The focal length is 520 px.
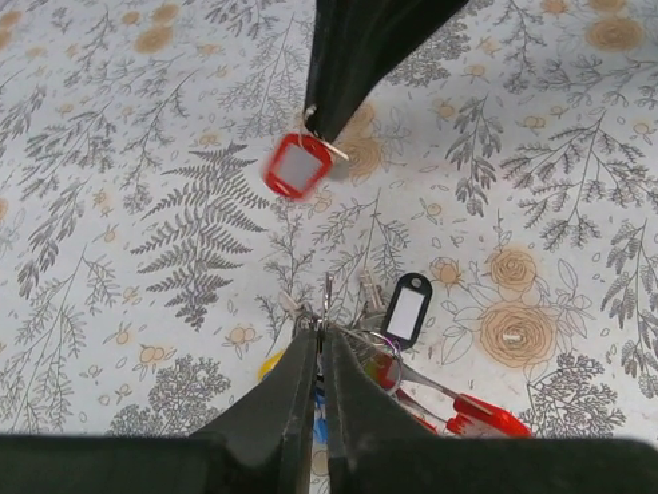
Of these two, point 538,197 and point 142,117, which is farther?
point 142,117

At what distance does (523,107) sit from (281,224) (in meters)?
0.191

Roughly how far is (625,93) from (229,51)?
32.5 centimetres

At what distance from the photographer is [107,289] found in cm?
35.9

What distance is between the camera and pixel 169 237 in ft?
1.224

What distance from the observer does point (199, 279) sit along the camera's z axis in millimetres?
348

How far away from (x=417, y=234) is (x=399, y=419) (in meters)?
0.257

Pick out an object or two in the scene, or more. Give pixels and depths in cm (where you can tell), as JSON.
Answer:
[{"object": "keyring", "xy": [326, 301]}, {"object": "red-tagged key", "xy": [297, 168], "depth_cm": 18.4}]

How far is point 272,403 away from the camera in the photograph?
9.0 centimetres

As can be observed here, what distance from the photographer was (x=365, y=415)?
85mm

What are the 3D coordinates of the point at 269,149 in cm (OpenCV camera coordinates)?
(-4.5, -7.4, 40.0)

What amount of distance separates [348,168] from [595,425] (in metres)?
0.224

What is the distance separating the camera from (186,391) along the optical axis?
306 millimetres

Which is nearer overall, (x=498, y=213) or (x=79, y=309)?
(x=498, y=213)

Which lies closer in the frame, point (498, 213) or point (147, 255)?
point (498, 213)

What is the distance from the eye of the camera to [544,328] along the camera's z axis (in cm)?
28.4

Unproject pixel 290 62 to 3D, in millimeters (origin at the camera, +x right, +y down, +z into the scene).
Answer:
(-32, -157, 451)

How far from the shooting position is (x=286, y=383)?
0.101 m
